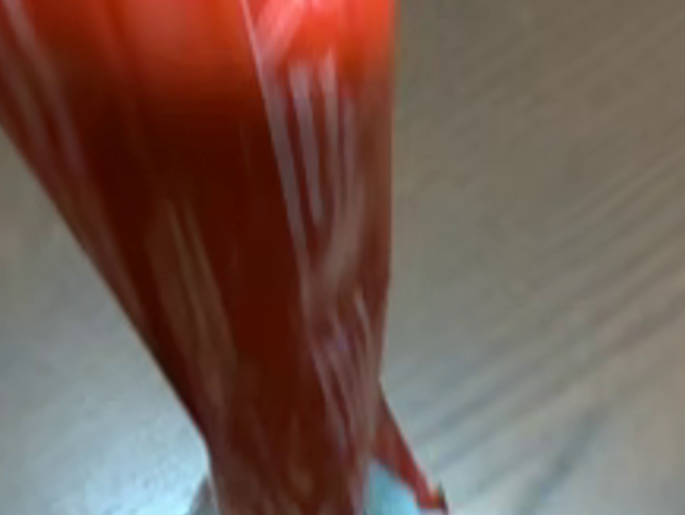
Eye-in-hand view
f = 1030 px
1. Pixel 45,447 or pixel 585,330, which one's closer?
I'd say pixel 45,447.
2. From the viewpoint of this shot, is pixel 405,399 under 0.61 meters away?
yes
3. Report the depth value at pixel 497,109.
Pixel 497,109 sits about 0.266 meters away.
